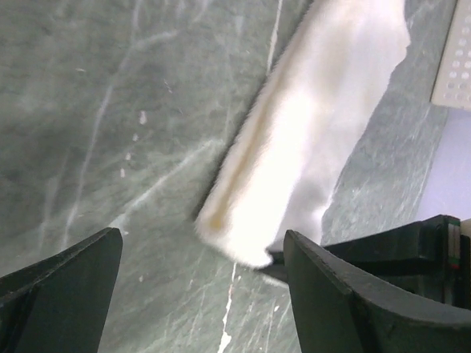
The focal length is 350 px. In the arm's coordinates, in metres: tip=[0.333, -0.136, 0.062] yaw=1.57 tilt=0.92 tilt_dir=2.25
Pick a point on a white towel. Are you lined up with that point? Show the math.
White towel: pixel (269, 198)
Spot straight below the gripper: (127, 198)
Error right in the image ≈ 0.106 m
Error up in the image ≈ -0.023 m
Image right, in the arm's axes = (cos(yaw), sin(yaw)) = (cos(1.57), sin(1.57)) = (0.001, 1.000)
Image up, in the arm's axes = (-sin(yaw), cos(yaw)) = (-1.000, 0.001)
Move = error right × image right + error up × image up = 0.106 × (0.001, 1.000) + (-0.023) × (-1.000, 0.001) = (0.023, 0.106) m
Goal = tip + move = (0.333, -0.136) + (0.023, 0.106) = (0.356, -0.030) m
Distance to move = √(0.023² + 0.106²) = 0.108 m
Lined up (within 0.02 m)? 0.108 ≥ 0.02, so no
